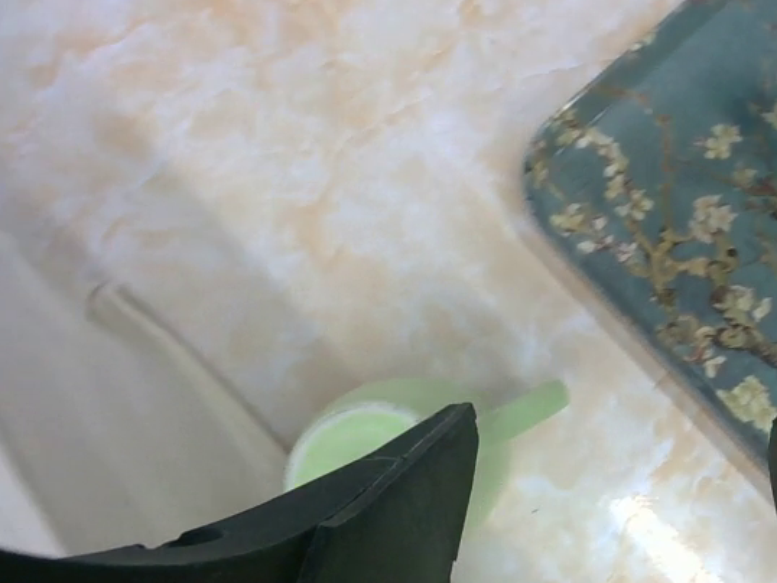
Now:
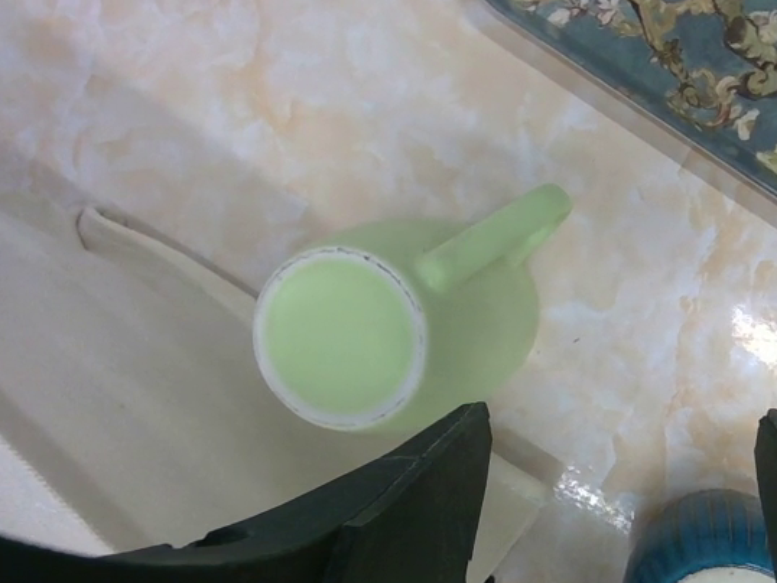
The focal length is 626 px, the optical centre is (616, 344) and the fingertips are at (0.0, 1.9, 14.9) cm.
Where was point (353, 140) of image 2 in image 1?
[382, 291]
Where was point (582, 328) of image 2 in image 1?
[542, 501]
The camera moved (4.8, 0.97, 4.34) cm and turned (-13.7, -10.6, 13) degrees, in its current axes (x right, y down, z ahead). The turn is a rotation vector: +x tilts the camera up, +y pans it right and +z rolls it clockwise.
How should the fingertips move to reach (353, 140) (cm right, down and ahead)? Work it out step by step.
Same point in image 1: (382, 291)
Lens distortion: small
With the camera's turn undone = (382, 291) rotated by (13.7, 10.6, -13) degrees = (477, 184)
Disparity in x = 477 - 353 = 124 px
Pixels from centre = 477 - 616 = -139 px
Depth = (focal length · move right - pixels from centre · move ahead) / disparity = (626 · 4.8 - (-139) · 4.34) / 124 = (3004.8 - (-603.26)) / 124 = 3608.06 / 124 = 29.1 cm
Right of the camera = (x - centre x) · depth / focal length = (353 - 616) · 29.1 / 626 = -12.2 cm
Down from the camera = (y - centre y) · depth / focal length = (140 - 344) · 29.1 / 626 = -9.5 cm
Offset = (right, down, depth) - fingertips = (-12.2, -9.5, 29.1) - (0.0, 1.9, 14.9) = (-12.2, -11.4, 14.2) cm
Between the fingers? no
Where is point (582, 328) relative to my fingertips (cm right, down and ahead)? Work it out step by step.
Same point in image 1: (542, 501)
Lens distortion: small
With the camera's turn undone = (542, 501) rotated by (13.7, 10.6, -13) degrees = (678, 348)
Disparity in x = 678 - 582 = 96 px
Pixels from centre = 678 - 616 = 62 px
Depth = (focal length · move right - pixels from centre · move ahead) / disparity = (626 · 4.8 - 62 · 4.34) / 96 = (3004.8 - 269.08) / 96 = 2735.72 / 96 = 28.5 cm
Right of the camera = (x - centre x) · depth / focal length = (582 - 616) · 28.5 / 626 = -1.5 cm
Down from the camera = (y - centre y) · depth / focal length = (328 - 344) · 28.5 / 626 = -0.7 cm
Offset = (right, down, depth) - fingertips = (-1.5, -0.7, 28.5) - (0.0, 1.9, 14.9) = (-1.5, -2.6, 13.6) cm
Between the fingers? no
